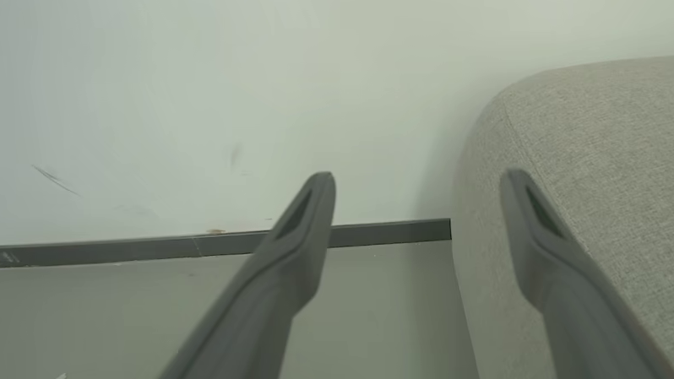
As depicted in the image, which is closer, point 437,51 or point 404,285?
point 437,51

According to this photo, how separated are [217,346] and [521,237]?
2.35 inches

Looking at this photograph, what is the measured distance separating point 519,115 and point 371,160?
0.254 meters

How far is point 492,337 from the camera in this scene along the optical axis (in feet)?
0.992

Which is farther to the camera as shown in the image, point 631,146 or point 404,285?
point 404,285

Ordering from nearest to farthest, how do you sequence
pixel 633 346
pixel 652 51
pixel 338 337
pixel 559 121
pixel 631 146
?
1. pixel 633 346
2. pixel 631 146
3. pixel 559 121
4. pixel 652 51
5. pixel 338 337

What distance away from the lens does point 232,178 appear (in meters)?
0.585

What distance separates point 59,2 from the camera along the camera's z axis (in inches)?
17.40

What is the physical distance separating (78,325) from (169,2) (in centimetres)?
45.8

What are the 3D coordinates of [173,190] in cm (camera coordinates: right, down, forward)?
(-22.1, 0.0, 60.7)

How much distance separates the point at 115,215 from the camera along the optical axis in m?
0.647

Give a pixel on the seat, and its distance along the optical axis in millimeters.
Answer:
(655, 204), 205 millimeters

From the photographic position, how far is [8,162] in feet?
1.939

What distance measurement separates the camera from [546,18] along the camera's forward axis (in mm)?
404

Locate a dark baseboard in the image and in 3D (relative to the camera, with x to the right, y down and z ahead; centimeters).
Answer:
(106,251), at (-35.0, 9.3, 69.2)

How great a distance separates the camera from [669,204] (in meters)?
0.201

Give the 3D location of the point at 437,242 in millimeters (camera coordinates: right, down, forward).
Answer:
(158, 83, 640)

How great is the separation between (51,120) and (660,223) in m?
0.626

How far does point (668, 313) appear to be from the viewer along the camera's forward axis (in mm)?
172
